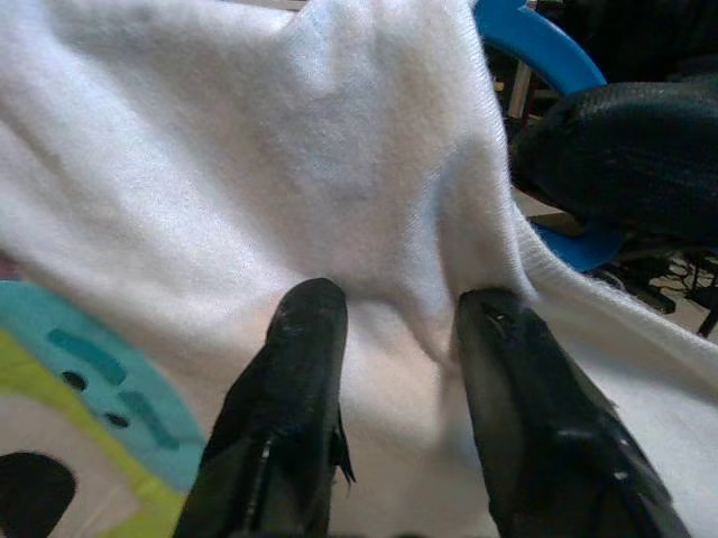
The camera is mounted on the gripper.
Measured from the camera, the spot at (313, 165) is 9.8cm away.
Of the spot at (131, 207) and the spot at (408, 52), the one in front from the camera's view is the spot at (408, 52).
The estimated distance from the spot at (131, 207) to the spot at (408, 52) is 7.5cm.
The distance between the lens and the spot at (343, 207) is 10.2cm.
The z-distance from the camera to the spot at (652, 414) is 9.5cm.
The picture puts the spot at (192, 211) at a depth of 10.8cm.
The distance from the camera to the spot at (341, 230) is 10.2cm.
